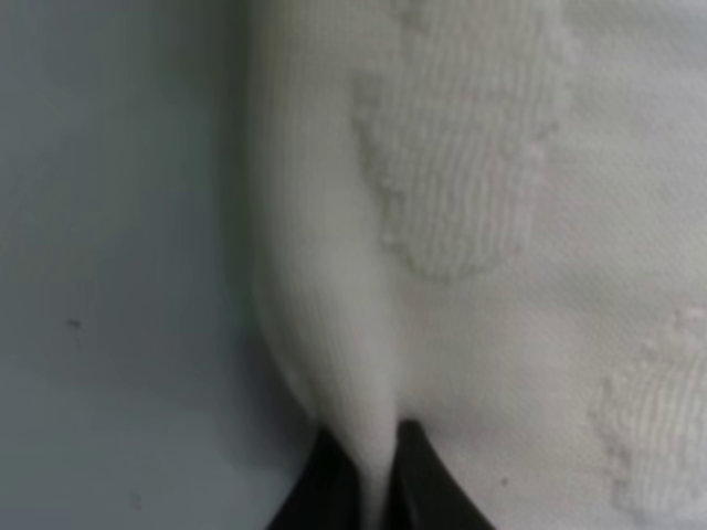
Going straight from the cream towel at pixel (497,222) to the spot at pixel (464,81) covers 2.0cm.
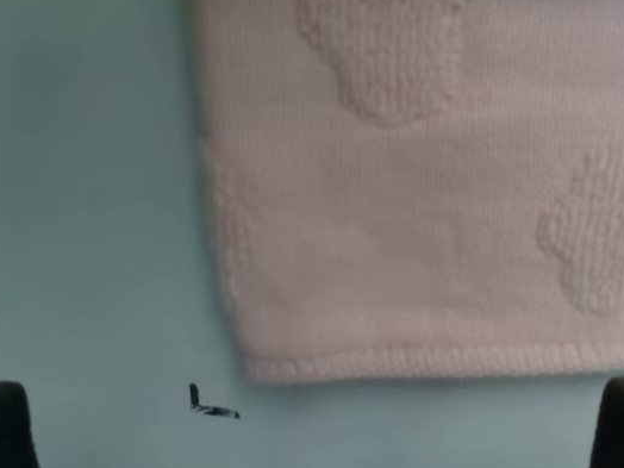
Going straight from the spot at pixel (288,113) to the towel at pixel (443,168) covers 3.2cm.
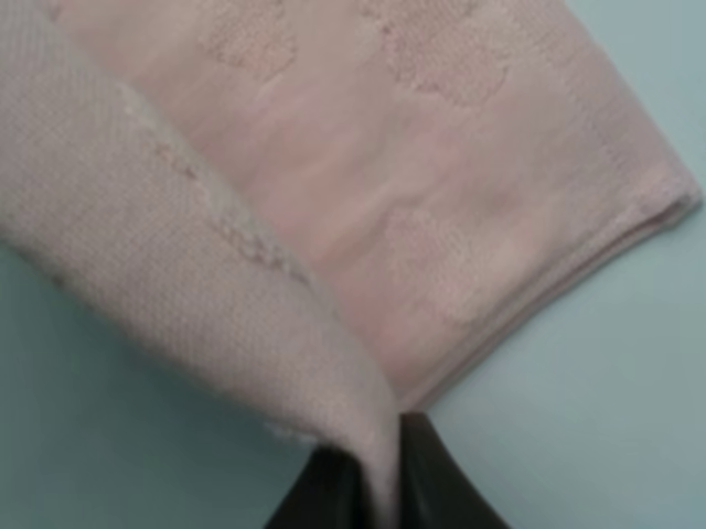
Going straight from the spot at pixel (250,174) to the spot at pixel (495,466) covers 11.2cm.
